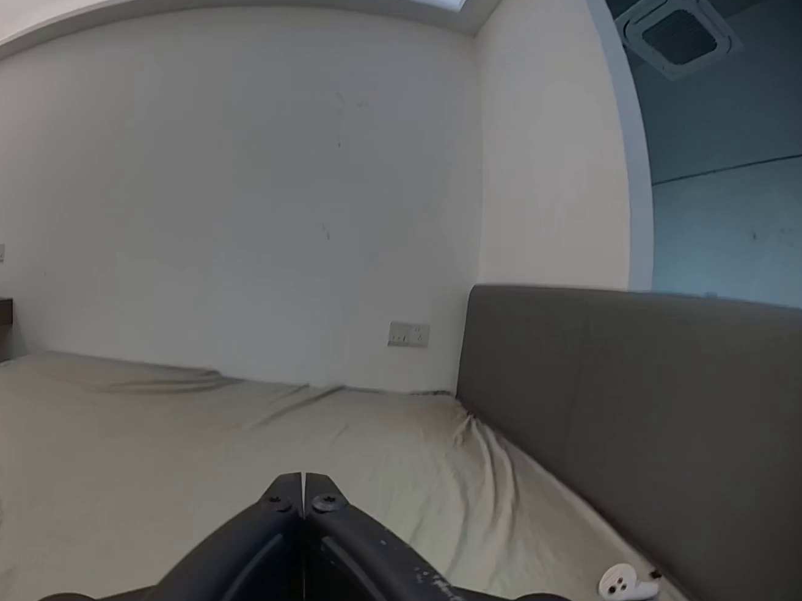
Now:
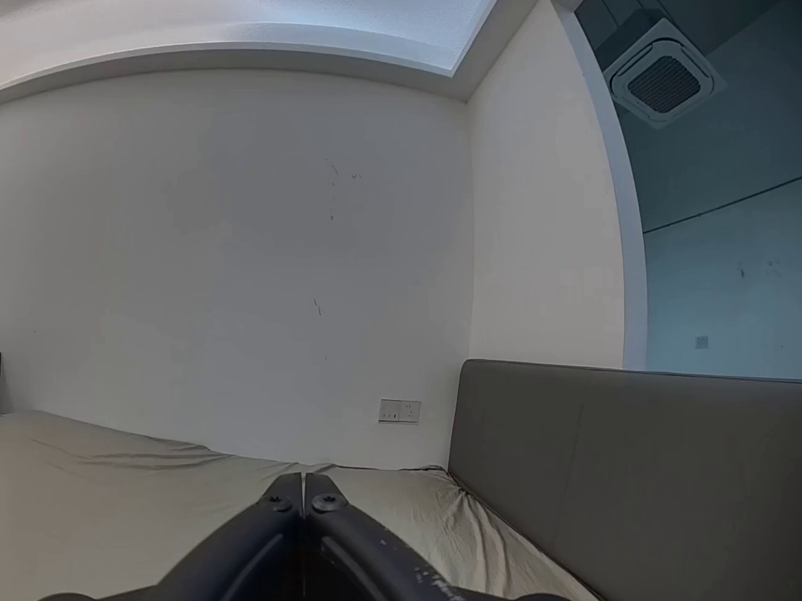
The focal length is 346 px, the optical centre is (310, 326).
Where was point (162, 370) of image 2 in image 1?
[173, 299]
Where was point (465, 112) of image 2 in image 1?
[472, 46]
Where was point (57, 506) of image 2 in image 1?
[73, 432]
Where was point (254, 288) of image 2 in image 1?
[262, 215]
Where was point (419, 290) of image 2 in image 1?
[427, 216]
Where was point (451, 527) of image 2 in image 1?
[460, 444]
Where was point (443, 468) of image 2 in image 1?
[451, 393]
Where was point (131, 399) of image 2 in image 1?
[143, 331]
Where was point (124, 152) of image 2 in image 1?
[127, 92]
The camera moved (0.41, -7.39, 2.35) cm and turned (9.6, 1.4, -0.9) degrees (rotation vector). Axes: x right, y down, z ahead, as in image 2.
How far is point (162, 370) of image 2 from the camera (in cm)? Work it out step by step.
Same point in image 1: (173, 299)
Lens distortion: too large to triangulate
Depth ≈ 138.5 cm
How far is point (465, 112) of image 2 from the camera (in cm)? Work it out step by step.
Same point in image 1: (472, 46)
Lens distortion: too large to triangulate
Depth ≈ 150.0 cm
